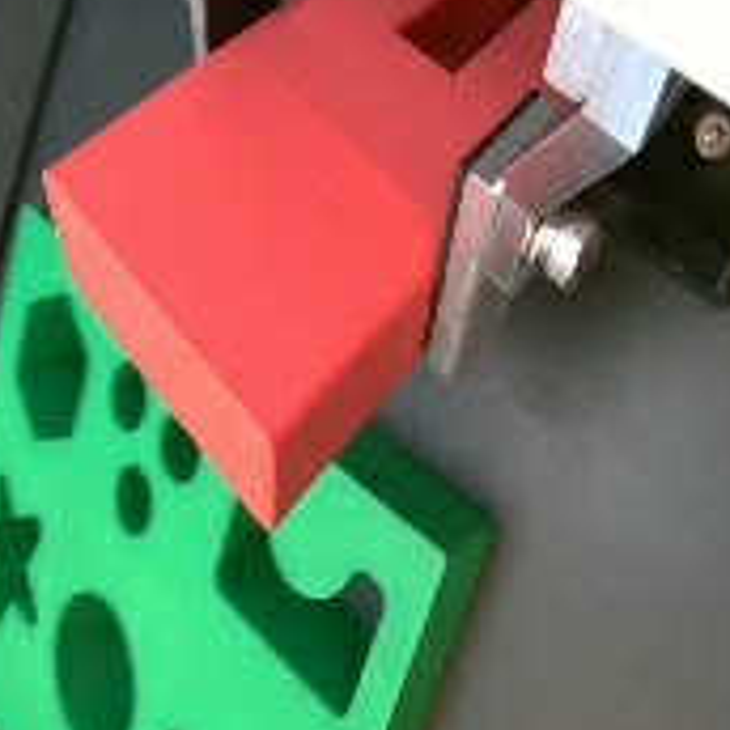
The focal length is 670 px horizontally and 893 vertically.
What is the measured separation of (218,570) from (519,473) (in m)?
0.112

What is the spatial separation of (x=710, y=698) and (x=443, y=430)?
4.07 inches

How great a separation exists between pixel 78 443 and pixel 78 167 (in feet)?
0.564

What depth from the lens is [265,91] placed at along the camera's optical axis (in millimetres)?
144

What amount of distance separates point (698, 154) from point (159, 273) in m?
0.167

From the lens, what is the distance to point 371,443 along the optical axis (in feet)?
0.817

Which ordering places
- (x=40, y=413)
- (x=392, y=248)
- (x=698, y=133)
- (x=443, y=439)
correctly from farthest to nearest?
(x=40, y=413), (x=443, y=439), (x=698, y=133), (x=392, y=248)

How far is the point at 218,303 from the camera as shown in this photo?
4.63 inches

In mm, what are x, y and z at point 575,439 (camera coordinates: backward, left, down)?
(-233, -70, 19)

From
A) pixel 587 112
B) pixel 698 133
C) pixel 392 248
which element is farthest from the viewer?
pixel 698 133

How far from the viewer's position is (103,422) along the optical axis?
0.270 meters

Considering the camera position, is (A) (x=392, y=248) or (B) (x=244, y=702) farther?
(B) (x=244, y=702)

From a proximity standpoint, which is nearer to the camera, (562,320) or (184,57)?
(562,320)

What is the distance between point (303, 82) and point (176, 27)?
0.658ft

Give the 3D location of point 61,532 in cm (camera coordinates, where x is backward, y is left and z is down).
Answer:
(-28.4, 13.5, 5.6)

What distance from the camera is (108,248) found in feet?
0.397

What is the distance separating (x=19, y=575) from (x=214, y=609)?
143 mm

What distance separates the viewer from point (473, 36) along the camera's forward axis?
186 millimetres

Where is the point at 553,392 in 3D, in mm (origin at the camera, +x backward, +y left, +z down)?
(-236, -64, 7)

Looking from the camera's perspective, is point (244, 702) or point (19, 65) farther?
point (19, 65)

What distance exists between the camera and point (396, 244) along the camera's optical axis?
0.129 meters

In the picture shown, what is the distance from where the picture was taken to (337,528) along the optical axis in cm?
21.8

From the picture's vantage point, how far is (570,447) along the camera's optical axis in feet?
0.765
